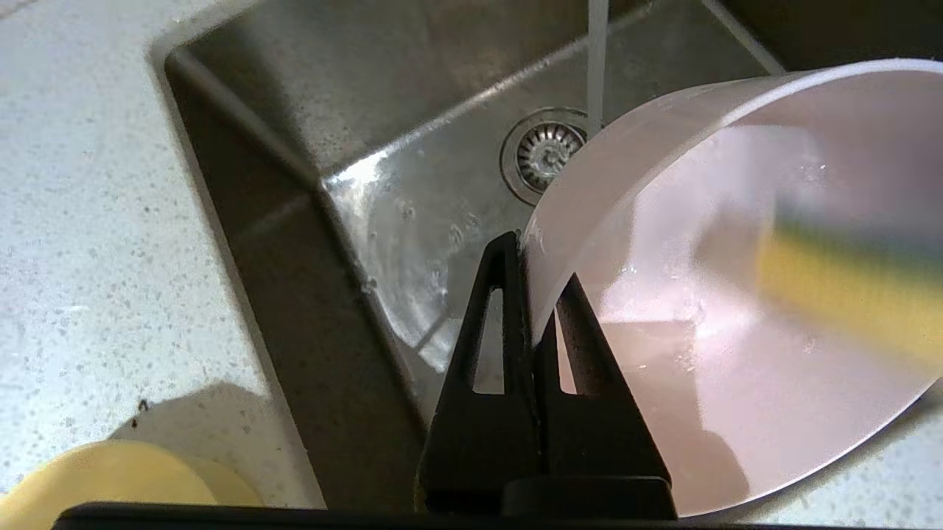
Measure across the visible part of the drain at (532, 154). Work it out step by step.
Real size ~ 10.9 cm
Edge pixels: (508, 185), (570, 109)
Size in pixels = sqrt((570 - 508)**2 + (185 - 109)**2) = 98 px
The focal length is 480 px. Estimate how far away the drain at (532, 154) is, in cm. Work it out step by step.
Distance from the camera = focal length * real size / size in pixels = 480 * 10.9 / 98 = 53.4 cm
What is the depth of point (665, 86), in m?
0.494
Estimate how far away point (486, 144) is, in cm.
51.8
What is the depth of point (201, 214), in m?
0.274
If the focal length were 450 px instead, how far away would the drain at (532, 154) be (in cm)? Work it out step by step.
Distance from the camera = focal length * real size / size in pixels = 450 * 10.9 / 98 = 50.1 cm
